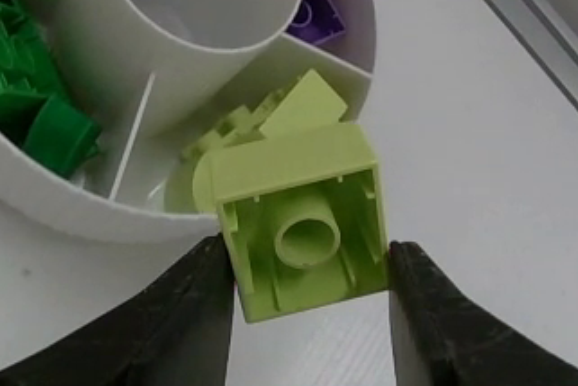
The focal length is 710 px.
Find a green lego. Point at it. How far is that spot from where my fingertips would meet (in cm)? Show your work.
Where the fingertips would meet: pixel (308, 255), depth ≈ 14.9 cm
Green lego: pixel (298, 195), depth ≈ 13.9 cm
Ahead = object depth - fingertip depth = 13.9 - 14.9 = -1.0 cm
Right of the fingertips ≈ -0.2 cm
Down from the fingertips ≈ -1.3 cm
Straight-line distance = √(ahead² + right² + down²) = √((-1.0)² + (-0.2)² + (-1.3)²) = 1.7 cm
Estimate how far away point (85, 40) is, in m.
0.21
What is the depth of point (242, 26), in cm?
23.8
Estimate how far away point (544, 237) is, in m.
0.41
